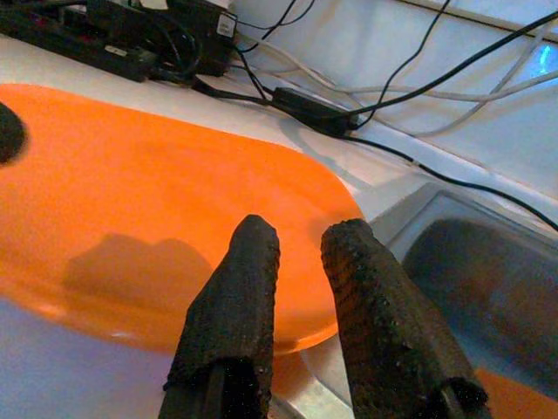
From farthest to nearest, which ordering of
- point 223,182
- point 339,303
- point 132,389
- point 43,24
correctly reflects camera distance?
point 43,24 → point 223,182 → point 132,389 → point 339,303

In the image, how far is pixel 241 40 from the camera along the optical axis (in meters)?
0.633

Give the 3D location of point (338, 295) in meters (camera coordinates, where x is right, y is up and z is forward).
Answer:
(0.015, -0.022, 0.085)

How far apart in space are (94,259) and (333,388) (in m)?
0.102

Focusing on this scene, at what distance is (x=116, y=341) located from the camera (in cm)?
11.1

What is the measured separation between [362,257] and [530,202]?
0.483m

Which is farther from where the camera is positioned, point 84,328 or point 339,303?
point 84,328

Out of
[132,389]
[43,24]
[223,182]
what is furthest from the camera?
[43,24]

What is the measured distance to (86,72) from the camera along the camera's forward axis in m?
0.390

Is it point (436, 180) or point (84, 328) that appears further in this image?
point (436, 180)

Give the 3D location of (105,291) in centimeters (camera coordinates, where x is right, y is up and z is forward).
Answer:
(-6.3, -3.1, 12.7)

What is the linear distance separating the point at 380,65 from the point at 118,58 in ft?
1.178

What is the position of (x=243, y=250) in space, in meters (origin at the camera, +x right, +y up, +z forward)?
(-0.008, -0.010, 0.081)

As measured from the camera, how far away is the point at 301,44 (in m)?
0.582

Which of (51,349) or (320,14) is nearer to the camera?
(51,349)

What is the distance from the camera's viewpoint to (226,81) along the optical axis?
0.608 m

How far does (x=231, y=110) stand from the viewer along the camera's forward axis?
45.4 cm

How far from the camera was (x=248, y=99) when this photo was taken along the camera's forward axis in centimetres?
49.5

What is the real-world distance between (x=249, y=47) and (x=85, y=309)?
1.971 feet

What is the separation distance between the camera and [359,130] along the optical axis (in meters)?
0.542

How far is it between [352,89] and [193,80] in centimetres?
23.9

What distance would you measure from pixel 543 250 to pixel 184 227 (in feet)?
1.311

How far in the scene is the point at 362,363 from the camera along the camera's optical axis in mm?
68
